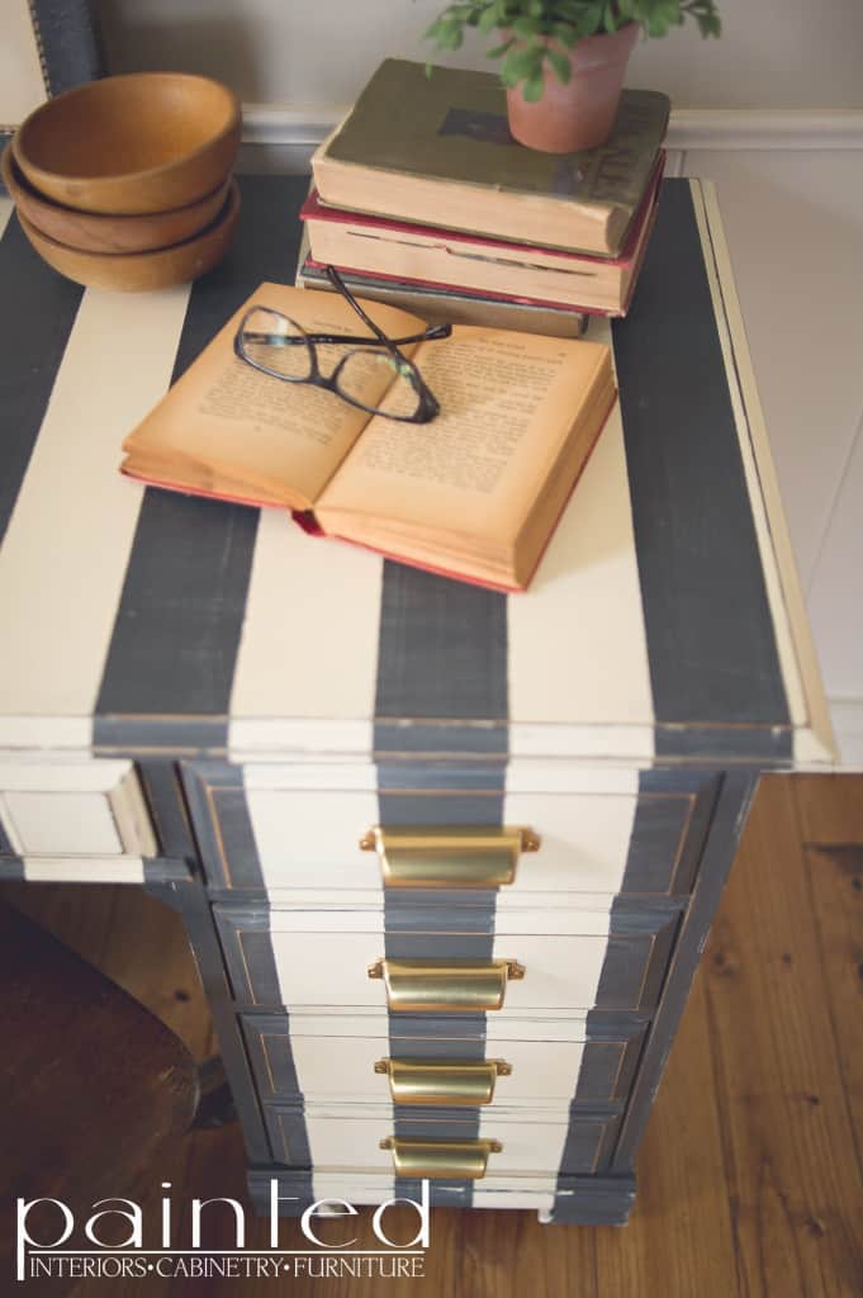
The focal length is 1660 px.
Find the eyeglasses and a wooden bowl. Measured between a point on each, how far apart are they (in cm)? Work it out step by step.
Eyeglasses: pixel (351, 368), depth ≈ 102.8 cm
Wooden bowl: pixel (141, 261), depth ≈ 107.6 cm
Difference across the image ≈ 15.8 cm
Depth difference = 107.6 - 102.8 = 4.8 cm
Total distance = sqrt(difference across the image^2 + depth difference^2) = sqrt(15.8^2 + 4.8^2) = 16.5 cm
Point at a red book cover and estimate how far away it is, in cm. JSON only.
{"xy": [497, 246], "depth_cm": 102.2}
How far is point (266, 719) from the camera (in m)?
0.902
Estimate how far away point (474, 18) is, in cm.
95.9
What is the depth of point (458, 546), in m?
0.941
